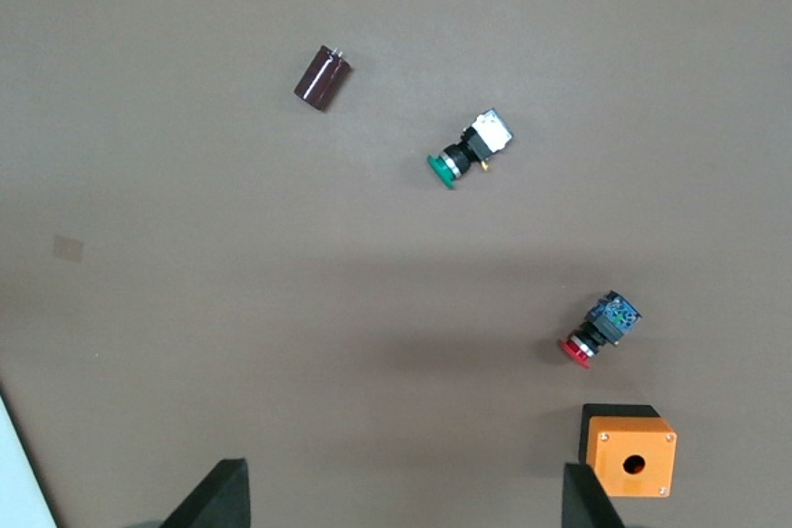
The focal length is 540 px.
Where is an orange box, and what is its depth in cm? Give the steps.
Pixel: (628, 444)
Edges: (581, 448), (675, 452)
Span in pixels = sqrt((675 - 581)^2 + (452 - 448)^2) = 94 px
Real span ≈ 9.1 cm
Depth = focal length * real span / span in pixels = 540 * 9.1 / 94 = 52.3 cm
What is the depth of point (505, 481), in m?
0.60
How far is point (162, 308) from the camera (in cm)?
55.7
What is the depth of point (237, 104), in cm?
51.3
